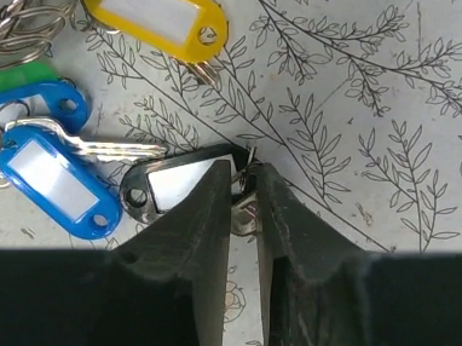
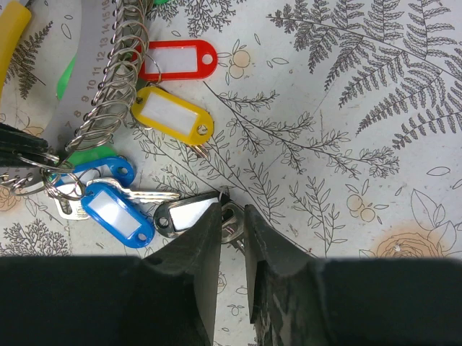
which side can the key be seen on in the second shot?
left
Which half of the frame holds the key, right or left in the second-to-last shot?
left
